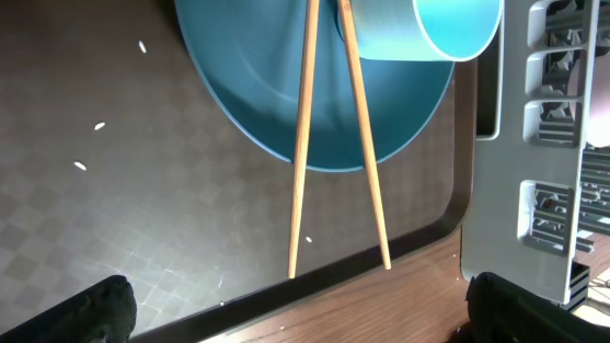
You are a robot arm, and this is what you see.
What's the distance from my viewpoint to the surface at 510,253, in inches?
13.7 in
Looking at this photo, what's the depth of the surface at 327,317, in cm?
31.0 cm
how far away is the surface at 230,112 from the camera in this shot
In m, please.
0.186 m
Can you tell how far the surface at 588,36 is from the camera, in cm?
26.3 cm
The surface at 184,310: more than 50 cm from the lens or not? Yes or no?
no
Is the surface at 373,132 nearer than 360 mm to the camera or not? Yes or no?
yes
